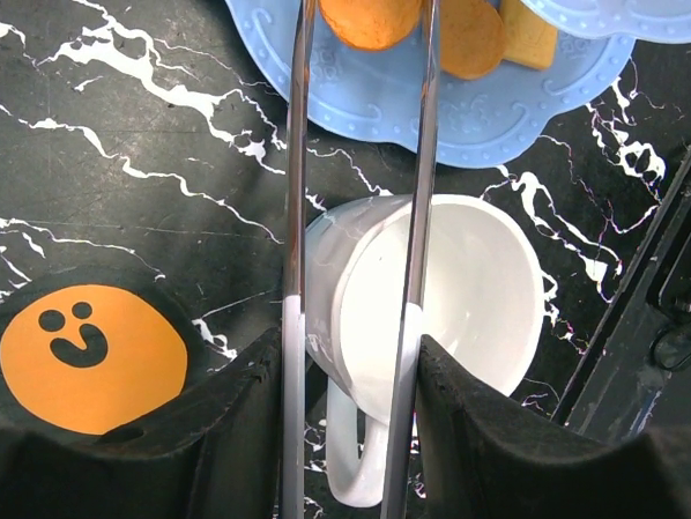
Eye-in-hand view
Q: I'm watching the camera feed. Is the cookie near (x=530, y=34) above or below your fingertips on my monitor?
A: The cookie near (x=530, y=34) appears above the fingertips in the shot.
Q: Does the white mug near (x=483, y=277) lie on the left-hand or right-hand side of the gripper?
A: In the photo, the white mug near (x=483, y=277) is found to the right of the gripper.
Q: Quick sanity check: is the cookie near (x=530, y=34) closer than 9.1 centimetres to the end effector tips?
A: No.
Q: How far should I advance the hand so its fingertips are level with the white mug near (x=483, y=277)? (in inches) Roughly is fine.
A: The axial distance from the jaws to the white mug near (x=483, y=277) is 2 inches.
